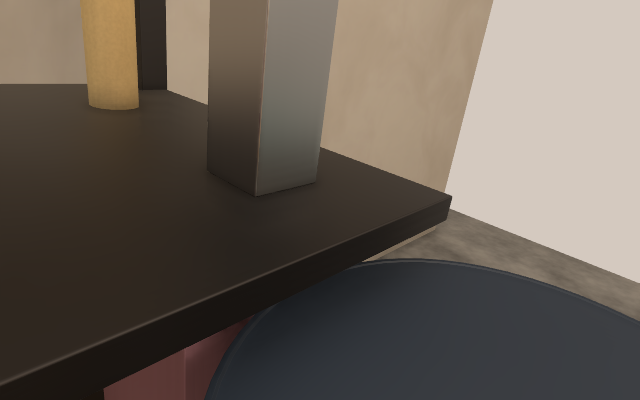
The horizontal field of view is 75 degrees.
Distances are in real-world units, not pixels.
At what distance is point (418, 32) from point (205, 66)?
1.078 meters

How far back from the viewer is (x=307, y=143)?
0.398m

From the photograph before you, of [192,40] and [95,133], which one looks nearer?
[95,133]

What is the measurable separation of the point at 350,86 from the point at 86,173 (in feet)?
4.440

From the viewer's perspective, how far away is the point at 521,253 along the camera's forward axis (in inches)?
101.43

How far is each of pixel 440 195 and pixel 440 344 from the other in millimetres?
160

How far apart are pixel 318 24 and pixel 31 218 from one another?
0.267 metres

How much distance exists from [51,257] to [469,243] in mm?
2624

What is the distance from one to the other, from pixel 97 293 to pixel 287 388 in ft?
0.455

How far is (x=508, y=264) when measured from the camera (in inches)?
95.29

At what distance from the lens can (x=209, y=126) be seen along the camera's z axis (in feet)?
1.311

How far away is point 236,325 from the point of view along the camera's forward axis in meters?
0.400

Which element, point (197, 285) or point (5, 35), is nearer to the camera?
point (197, 285)

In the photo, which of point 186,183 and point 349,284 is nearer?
point 186,183

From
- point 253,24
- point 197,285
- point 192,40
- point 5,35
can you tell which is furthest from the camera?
point 192,40

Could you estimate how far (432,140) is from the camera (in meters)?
2.280

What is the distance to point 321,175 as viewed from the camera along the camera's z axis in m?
0.453

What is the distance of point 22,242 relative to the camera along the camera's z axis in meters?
0.262

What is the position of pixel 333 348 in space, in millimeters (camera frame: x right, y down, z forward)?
(11, 116, 325)

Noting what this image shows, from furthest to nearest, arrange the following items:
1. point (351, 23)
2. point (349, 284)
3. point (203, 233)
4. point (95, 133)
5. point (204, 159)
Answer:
point (351, 23) → point (95, 133) → point (204, 159) → point (349, 284) → point (203, 233)

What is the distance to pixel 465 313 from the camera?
38.9cm

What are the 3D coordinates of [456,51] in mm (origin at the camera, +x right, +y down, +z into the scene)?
(702, -763, 2129)

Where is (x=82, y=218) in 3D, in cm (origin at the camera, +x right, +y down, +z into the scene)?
(-17.2, 1.3, 30.0)
